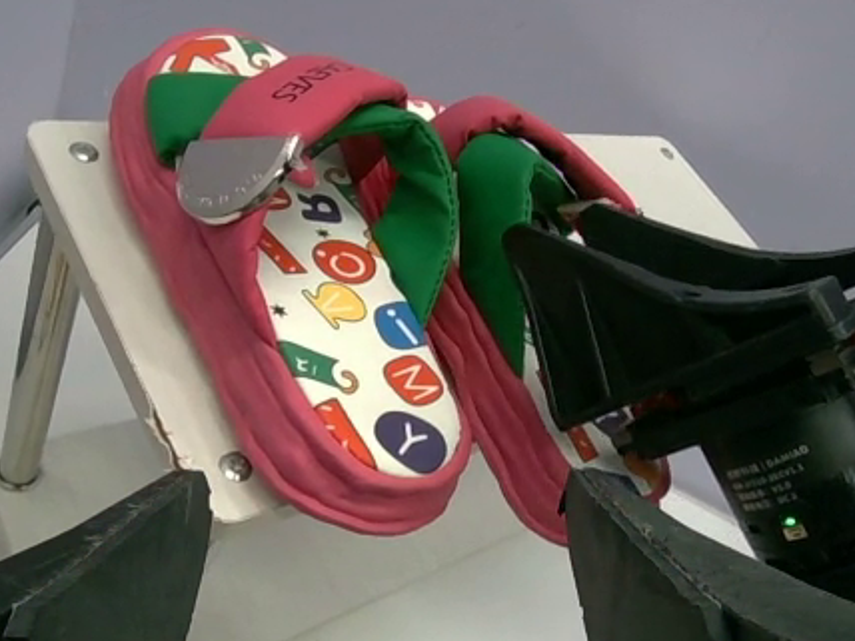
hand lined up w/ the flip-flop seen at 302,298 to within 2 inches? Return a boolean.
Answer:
false
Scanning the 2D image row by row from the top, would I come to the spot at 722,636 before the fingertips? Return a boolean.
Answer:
false
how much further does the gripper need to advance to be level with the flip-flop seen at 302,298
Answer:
roughly 4.8 inches
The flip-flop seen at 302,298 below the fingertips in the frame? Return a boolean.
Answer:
false
